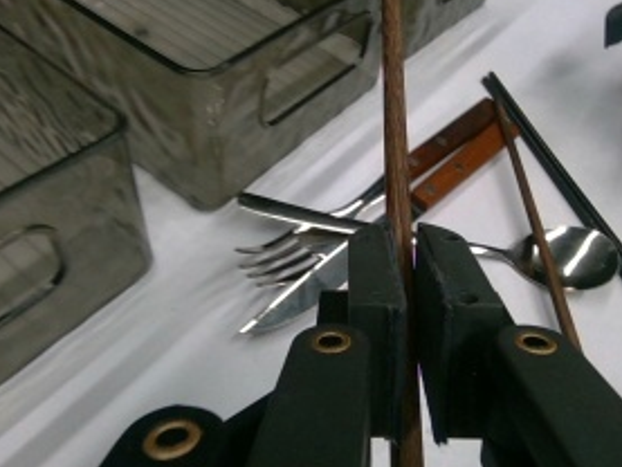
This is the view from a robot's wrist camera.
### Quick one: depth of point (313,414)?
0.055 m

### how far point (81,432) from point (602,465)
0.169 m

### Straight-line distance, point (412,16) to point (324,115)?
0.091 m

